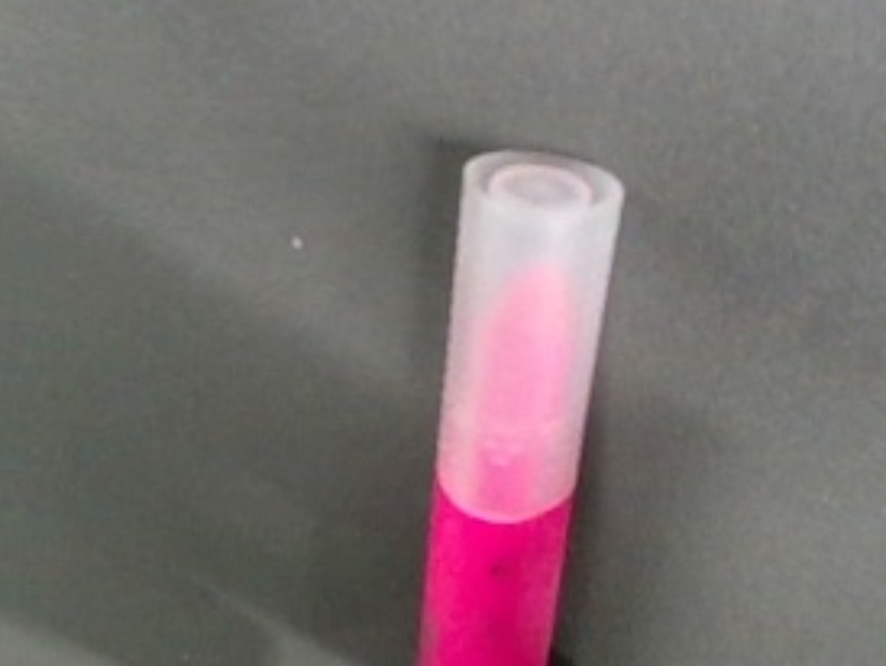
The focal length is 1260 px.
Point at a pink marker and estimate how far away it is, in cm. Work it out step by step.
Pixel: (499, 622)
Edges: (424, 587), (556, 604)
Apparent size = √((556 − 424)² + (604 − 587)²) = 133 px
Real size ≈ 1.5 cm
Distance = focal length × real size ÷ apparent size = 1260 × 1.5 ÷ 133 = 14.2 cm
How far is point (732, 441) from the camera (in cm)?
13.8
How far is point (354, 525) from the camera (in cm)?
15.3
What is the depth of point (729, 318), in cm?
13.1
